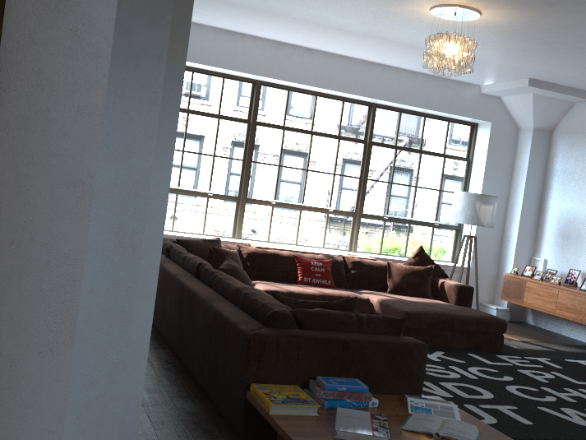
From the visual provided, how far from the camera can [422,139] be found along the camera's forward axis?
9.64 metres

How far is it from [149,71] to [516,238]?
771 cm

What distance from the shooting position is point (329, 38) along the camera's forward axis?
793 cm

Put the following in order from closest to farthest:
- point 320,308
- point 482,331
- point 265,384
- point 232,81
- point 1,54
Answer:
point 1,54
point 265,384
point 320,308
point 482,331
point 232,81

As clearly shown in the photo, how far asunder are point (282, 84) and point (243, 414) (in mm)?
5839

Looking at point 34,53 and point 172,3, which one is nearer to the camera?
point 34,53

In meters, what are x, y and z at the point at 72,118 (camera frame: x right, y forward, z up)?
(-0.40, 1.34, 0.18)

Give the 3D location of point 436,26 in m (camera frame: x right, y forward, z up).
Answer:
(1.35, 6.79, 1.81)

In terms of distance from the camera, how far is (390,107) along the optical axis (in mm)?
9375

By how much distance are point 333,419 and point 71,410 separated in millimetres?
1197

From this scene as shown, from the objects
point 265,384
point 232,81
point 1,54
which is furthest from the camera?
point 232,81

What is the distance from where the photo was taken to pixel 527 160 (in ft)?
31.0

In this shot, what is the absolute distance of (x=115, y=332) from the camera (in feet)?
8.75

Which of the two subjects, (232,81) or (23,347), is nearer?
(23,347)

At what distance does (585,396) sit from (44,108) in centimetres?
534

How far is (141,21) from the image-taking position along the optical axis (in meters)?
2.61

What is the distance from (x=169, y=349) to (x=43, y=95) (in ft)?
14.0

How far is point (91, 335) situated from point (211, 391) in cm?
165

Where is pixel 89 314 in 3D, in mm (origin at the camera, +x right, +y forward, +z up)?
(-729, 2630, -339)

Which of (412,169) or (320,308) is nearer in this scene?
(320,308)

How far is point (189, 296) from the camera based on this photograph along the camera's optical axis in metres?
4.79

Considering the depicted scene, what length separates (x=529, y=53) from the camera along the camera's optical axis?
729cm

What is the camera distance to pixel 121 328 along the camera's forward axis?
8.77ft
